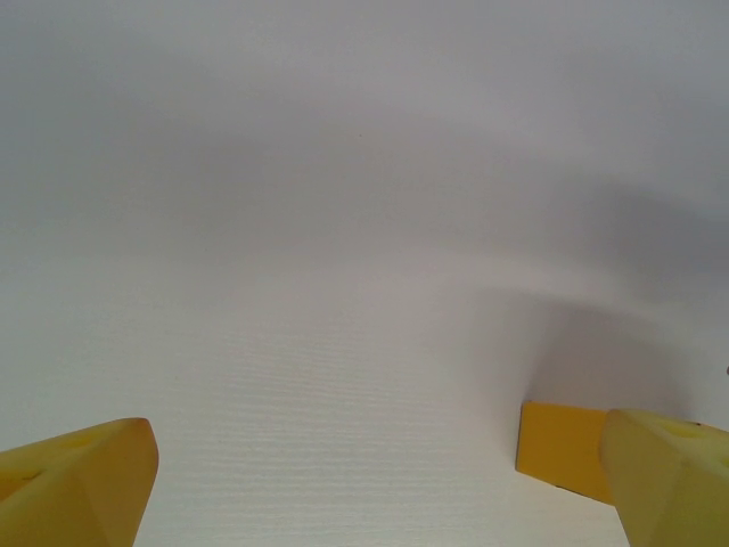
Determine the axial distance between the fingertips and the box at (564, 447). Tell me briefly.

10.7cm or so.

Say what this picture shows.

An orange block-like object sits on a pale surface, partly hidden behind the right one of two yellow gripper fingers.

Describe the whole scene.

A plain white-grey surface with soft shadows fills most of the view. Yellow gripper fingers poke in at the lower left and lower right corners. An orange block-like object lies at the lower right, partly covered by the right finger.

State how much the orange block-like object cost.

Can't tell from the photo.

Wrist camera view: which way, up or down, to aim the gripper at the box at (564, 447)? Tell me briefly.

Down, toward the box at (564, 447).

